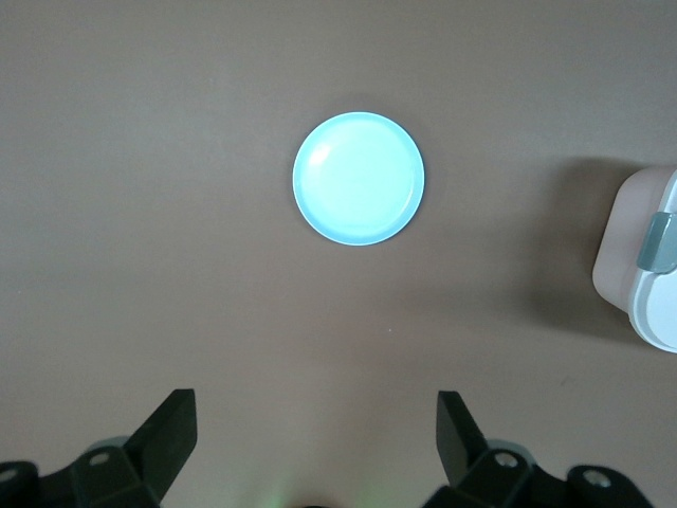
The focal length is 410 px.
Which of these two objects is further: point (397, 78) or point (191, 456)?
point (191, 456)

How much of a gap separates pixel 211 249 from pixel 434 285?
0.343 meters

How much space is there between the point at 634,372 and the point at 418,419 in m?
0.341

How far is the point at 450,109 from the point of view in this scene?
570mm

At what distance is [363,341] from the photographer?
64.1cm

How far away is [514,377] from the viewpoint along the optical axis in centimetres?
64.0

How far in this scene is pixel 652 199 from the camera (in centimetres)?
47.6

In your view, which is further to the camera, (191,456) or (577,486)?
(191,456)

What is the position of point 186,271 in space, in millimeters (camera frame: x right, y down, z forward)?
(-240, 20, 634)

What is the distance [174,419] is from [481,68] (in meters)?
0.582

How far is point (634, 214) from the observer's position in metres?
0.507

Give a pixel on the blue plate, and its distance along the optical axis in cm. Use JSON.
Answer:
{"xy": [357, 178], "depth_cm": 58.6}

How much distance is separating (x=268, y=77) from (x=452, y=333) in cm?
46.4

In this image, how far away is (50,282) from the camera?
0.648 meters

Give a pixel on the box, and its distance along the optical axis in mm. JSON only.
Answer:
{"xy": [645, 286], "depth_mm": 452}

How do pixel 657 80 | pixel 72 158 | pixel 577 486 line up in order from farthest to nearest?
pixel 72 158 → pixel 657 80 → pixel 577 486

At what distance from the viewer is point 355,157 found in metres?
0.580

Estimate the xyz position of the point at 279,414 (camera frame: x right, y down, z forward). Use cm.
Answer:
(-10.2, 25.6, 67.3)

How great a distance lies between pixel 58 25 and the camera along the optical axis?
574 mm
